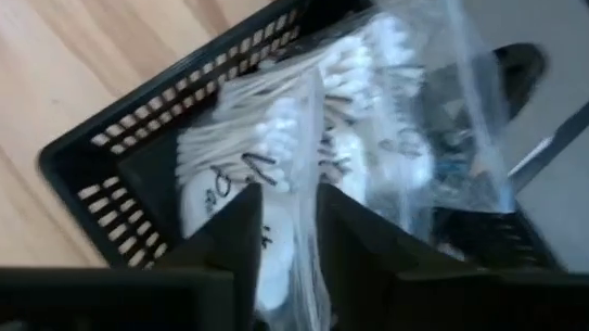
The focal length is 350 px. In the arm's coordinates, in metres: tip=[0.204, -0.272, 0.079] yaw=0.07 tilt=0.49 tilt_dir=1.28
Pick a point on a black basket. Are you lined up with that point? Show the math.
Black basket: at (114, 175)
Going straight down, the gripper lands at: (271, 191)
Gap right in the image ≈ -0.068 m
Gap up in the image ≈ 0.006 m
Image right, in the arm's axes = (cos(yaw), sin(yaw)) = (cos(0.07), sin(0.07)) = (0.998, 0.070)
Image up, in the arm's axes = (-sin(yaw), cos(yaw)) = (-0.070, 0.998)
Move = gap right * image right + gap up * image up = -0.068 * (0.998, 0.070) + 0.006 * (-0.070, 0.998) = (-0.068, 0.001) m
New position = tip + move = (0.204, -0.272) + (-0.068, 0.001) = (0.136, -0.271) m
Length of the move = sqrt((-0.068)^2 + 0.001^2) = 0.068 m
Lined up (within 0.02 m)? 0.068 >= 0.02, so no
